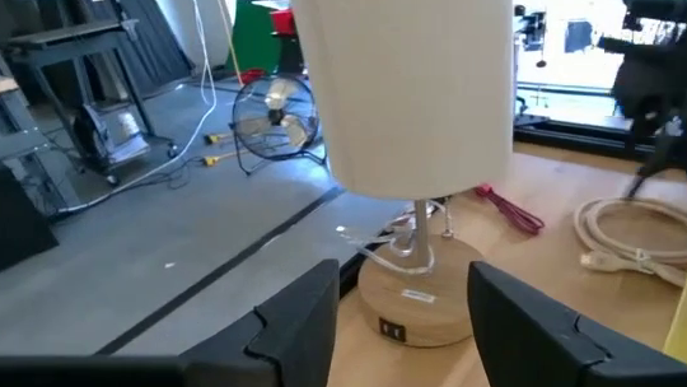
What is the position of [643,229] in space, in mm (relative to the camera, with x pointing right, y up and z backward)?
(366, -44, -480)

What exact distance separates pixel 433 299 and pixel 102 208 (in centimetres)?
280.3

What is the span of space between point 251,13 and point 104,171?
235.1 centimetres

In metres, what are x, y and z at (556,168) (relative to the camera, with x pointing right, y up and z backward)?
(0.337, 0.039, -0.633)

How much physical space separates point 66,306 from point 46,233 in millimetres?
669

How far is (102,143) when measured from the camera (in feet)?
9.946

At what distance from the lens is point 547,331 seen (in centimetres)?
6.5

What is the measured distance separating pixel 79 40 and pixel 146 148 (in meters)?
0.815

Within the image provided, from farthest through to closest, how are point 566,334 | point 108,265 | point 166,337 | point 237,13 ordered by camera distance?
point 237,13, point 108,265, point 166,337, point 566,334

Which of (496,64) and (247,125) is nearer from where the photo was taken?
(496,64)

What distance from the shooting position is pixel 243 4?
173.59 inches

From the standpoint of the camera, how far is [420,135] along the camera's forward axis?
0.905 ft

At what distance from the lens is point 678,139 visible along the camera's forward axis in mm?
378

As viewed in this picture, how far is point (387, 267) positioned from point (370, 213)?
1.757m

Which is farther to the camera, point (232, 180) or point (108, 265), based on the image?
point (232, 180)

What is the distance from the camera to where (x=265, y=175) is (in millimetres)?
2774

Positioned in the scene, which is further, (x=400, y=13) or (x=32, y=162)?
(x=32, y=162)

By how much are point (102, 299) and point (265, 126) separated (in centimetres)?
135.1

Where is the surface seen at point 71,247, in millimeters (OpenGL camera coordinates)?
(-1492, -299, -2318)

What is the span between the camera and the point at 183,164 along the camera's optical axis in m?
3.118

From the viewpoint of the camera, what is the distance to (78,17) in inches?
113.14

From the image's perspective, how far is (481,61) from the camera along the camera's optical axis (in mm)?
262

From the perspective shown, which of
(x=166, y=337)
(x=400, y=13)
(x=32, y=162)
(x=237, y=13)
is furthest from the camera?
(x=237, y=13)
